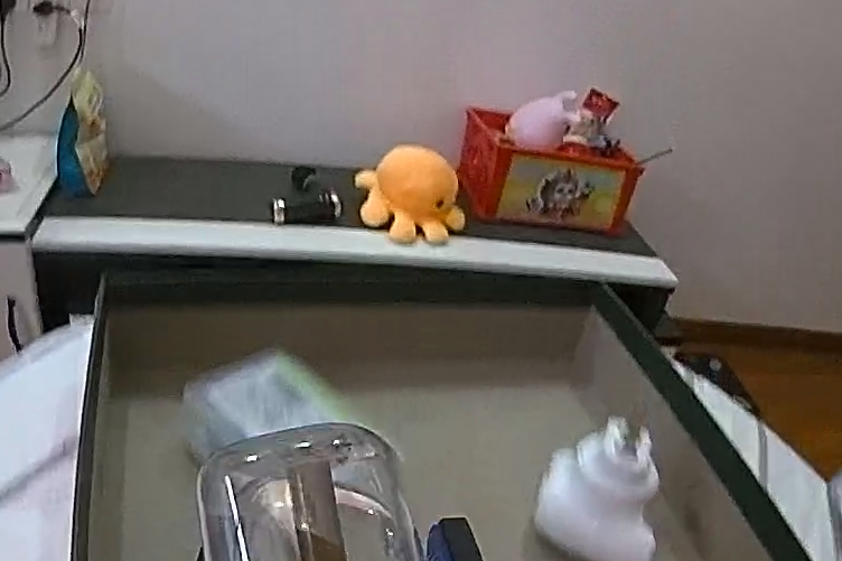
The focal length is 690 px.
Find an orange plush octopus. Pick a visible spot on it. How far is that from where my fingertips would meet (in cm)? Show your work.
Where the fingertips would meet: pixel (331, 541), depth: about 13.1 cm
Orange plush octopus: pixel (411, 188), depth: about 114.1 cm
Ahead = object depth - fingertip depth = 114.1 - 13.1 = 101.0 cm
Right of the fingertips: about 13.4 cm
Down from the fingertips: about -32.8 cm
Straight-line distance = sqrt(ahead^2 + right^2 + down^2) = sqrt(101.0^2 + 13.4^2 + (-32.8)^2) = 107.0 cm
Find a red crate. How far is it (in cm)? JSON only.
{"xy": [549, 177], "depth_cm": 123.5}
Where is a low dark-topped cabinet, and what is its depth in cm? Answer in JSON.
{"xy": [349, 239], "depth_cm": 114.6}
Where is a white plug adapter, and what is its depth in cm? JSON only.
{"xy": [595, 511], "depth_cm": 26.9}
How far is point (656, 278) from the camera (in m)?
1.201
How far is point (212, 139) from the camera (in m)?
1.338
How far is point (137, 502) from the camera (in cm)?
28.6
